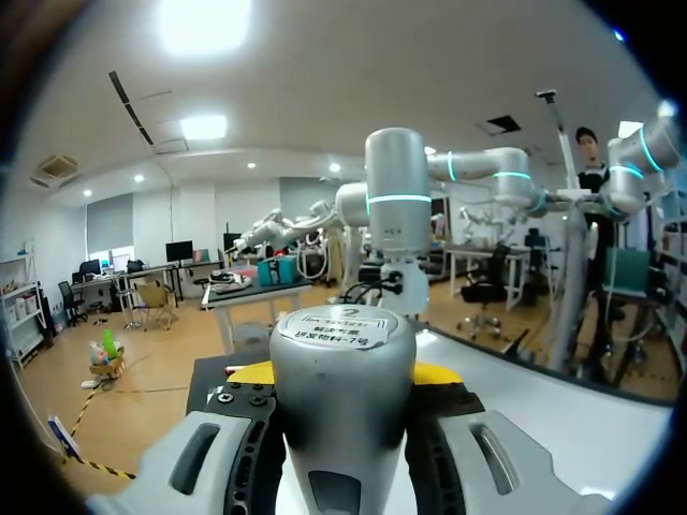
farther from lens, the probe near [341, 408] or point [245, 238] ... point [245, 238]
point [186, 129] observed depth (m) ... 1.95
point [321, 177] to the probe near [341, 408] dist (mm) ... 5430
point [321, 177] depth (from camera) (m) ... 5.02
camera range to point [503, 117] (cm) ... 206
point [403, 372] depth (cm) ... 7
